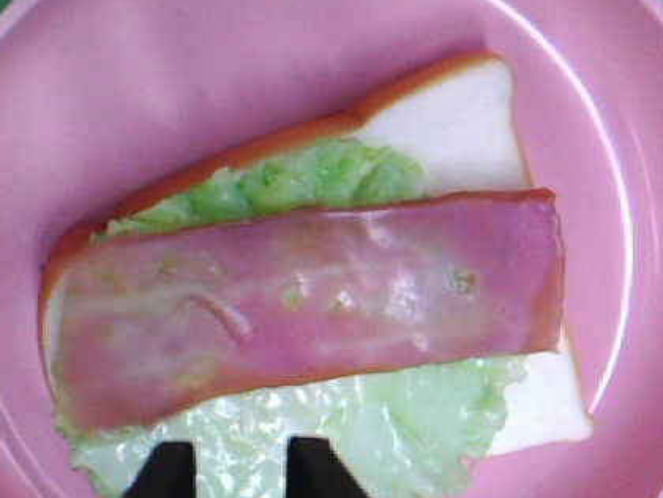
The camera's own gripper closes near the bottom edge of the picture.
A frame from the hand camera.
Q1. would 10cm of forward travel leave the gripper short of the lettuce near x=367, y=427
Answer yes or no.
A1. No.

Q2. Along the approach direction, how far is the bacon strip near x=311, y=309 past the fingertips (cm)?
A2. 6.8

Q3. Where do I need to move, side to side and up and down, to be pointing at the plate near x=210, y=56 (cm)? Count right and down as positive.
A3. (-0.5, -5.8)

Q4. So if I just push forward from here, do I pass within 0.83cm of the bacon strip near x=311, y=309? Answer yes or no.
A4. No.

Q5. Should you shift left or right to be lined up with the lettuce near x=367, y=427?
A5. right

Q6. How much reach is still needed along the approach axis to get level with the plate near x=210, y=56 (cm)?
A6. 9.2

